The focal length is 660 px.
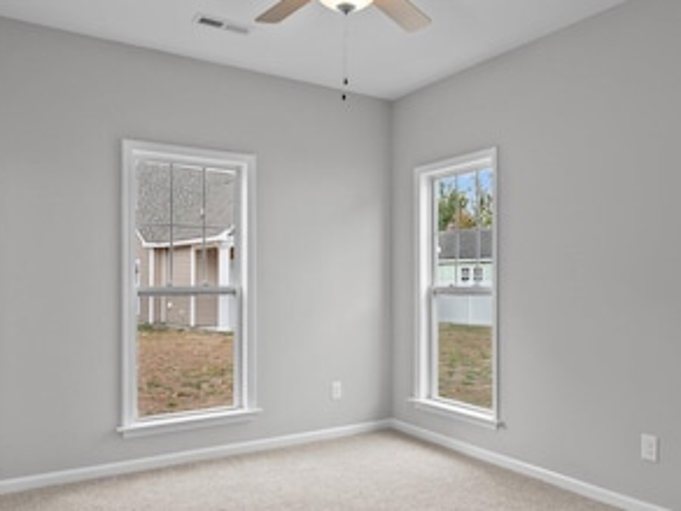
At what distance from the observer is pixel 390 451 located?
15.0 ft

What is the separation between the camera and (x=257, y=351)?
4.69 metres

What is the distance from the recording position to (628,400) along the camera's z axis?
3429 millimetres

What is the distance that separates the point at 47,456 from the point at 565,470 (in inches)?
120

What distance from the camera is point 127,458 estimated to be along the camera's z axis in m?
4.19

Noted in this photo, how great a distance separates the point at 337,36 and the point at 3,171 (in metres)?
2.08

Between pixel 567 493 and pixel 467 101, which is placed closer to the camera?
pixel 567 493

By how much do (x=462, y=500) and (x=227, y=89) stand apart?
3.08 m

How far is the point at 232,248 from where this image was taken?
476 cm

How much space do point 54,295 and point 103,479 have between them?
1152 millimetres

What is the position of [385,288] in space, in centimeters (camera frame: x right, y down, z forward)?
(38, 27, 531)

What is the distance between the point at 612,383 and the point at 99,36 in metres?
3.64

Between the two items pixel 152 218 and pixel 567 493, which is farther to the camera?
pixel 152 218

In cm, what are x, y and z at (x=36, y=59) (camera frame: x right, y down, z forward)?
(-175, -113, 403)

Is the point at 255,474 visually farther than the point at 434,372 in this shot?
No

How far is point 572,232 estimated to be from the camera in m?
3.81

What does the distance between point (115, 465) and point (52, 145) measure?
1.97m

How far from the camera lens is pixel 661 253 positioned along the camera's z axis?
3.30m

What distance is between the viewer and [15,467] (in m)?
3.86

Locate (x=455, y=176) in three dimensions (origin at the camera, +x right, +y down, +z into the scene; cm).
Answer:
(87, -58, 488)

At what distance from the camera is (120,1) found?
3669mm
